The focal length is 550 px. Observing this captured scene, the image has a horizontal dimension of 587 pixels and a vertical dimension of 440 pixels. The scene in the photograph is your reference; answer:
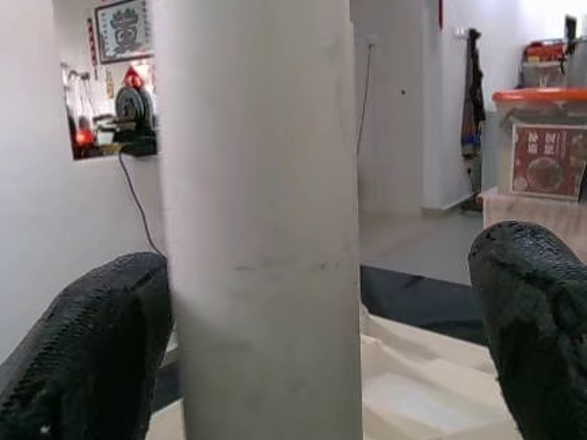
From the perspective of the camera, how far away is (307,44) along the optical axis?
0.269 ft

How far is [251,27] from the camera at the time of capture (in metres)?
0.079

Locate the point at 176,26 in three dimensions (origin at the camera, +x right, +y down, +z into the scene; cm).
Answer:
(-1.8, -2.9, 8.2)

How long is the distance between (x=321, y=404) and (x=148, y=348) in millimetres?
30

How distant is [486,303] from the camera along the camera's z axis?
0.292ft

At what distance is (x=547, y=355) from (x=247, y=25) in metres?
0.061

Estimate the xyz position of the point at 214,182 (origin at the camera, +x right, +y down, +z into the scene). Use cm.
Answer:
(-1.2, -0.6, 8.4)

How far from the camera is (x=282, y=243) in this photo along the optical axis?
0.086 meters

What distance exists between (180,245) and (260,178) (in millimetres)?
18

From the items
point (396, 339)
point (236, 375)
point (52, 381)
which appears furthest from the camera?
point (396, 339)

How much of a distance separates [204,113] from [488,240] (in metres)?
0.050

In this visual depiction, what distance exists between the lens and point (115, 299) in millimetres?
78

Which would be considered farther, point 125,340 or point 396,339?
point 396,339

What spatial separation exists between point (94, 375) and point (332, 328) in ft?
0.126

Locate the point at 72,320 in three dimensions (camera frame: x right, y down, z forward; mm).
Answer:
(-29, 13, 72)

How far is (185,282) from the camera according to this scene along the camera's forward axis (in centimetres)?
8.9

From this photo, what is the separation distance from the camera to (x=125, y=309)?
0.078m

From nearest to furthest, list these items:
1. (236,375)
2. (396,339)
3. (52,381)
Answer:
(52,381) → (236,375) → (396,339)

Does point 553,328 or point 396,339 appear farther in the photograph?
point 396,339

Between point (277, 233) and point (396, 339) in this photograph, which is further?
point (396, 339)

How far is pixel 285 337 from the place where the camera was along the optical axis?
0.286 ft

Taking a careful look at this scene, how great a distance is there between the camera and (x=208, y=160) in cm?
8.3

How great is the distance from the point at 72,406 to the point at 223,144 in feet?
0.135
